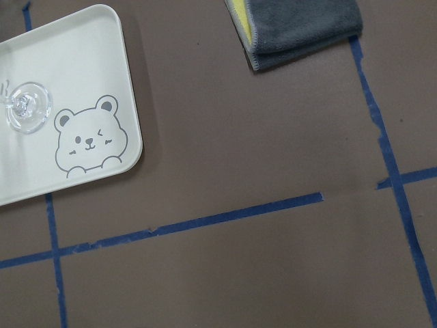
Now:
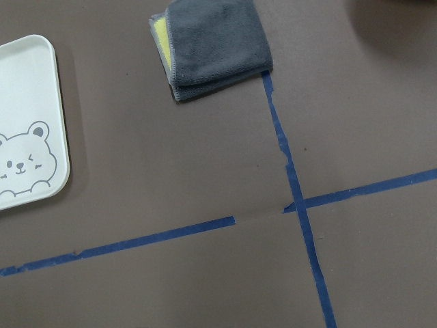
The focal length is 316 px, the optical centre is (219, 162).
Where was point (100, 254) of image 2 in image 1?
[176, 231]
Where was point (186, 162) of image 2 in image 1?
[266, 136]
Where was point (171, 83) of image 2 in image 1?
[250, 50]
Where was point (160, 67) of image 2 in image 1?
[235, 35]
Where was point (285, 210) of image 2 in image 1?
[379, 186]
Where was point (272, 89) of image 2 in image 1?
[362, 56]
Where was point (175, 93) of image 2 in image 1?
[254, 62]
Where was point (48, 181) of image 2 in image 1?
[119, 156]
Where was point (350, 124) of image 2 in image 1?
out of view
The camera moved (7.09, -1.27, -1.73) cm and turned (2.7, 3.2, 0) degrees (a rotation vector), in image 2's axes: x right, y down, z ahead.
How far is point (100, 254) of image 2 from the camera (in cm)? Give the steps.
Same point in image 1: (176, 231)
Lens distortion: small
Corrected for the turn = (176, 231) rotated by (-2.7, -3.2, 0) degrees = (157, 248)
Disparity in x = 157 - 100 = 57 px
Pixels from centre = 157 - 219 = -62 px
Depth = (focal length * move right - pixels from centre * move ahead) / disparity = (316 * 7.09 - (-62) * (-1.73)) / 57 = (2240.44 - 107.26) / 57 = 2133.18 / 57 = 37.4 cm
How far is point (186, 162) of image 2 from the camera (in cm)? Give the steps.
Same point in image 1: (266, 136)
Lens distortion: small
Corrected for the turn = (266, 136) rotated by (-2.7, -3.2, 0) degrees = (248, 151)
Disparity in x = 248 - 186 = 62 px
Pixels from centre = 248 - 219 = 29 px
Depth = (focal length * move right - pixels from centre * move ahead) / disparity = (316 * 7.09 - 29 * (-1.73)) / 62 = (2240.44 - (-50.17)) / 62 = 2290.61 / 62 = 36.9 cm
